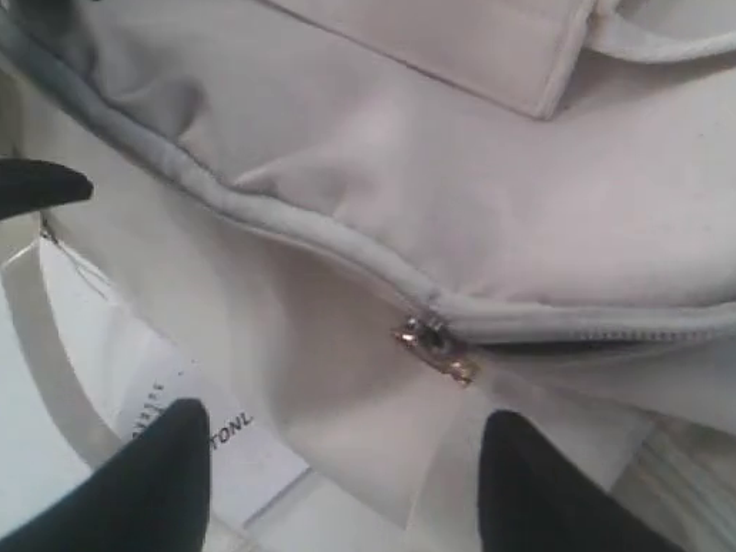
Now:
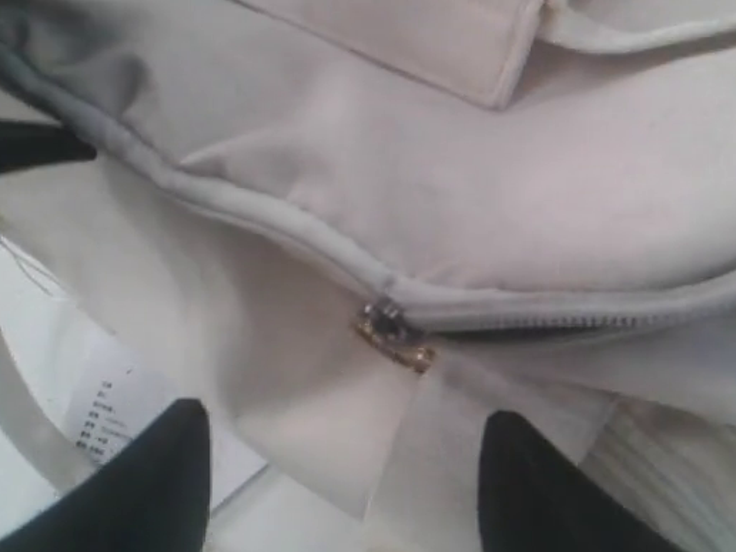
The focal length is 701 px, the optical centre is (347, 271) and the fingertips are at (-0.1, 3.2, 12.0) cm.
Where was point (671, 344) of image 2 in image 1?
[709, 362]
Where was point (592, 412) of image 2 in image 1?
[631, 429]
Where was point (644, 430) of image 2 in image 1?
[680, 447]
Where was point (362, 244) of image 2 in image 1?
[407, 259]
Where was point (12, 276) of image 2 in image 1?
[71, 280]
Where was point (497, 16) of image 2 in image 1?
[545, 24]
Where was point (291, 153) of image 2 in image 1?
[340, 170]
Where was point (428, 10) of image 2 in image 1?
[478, 19]
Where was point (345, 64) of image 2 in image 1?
[396, 77]
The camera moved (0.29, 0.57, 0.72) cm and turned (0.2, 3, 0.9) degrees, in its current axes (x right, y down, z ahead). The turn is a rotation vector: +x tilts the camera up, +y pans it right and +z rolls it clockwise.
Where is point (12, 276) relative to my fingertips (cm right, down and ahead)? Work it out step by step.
Same point in image 1: (71, 280)
Lens distortion: small, but the shift is too small to rely on once the turn is undone
Depth by eye ≈ 32.0 cm
Right of the camera = (x - centre x) · depth / focal length = (12 - 347) · 32.0 / 701 = -15.3 cm
Down from the camera = (y - centre y) · depth / focal length = (276 - 271) · 32.0 / 701 = 0.2 cm
From the fingertips = (right, down, depth) - fingertips = (-15.3, 0.2, 32.0) - (-0.1, 3.2, 12.0) = (-15.2, -3.0, 20.0) cm
Between the fingers? no
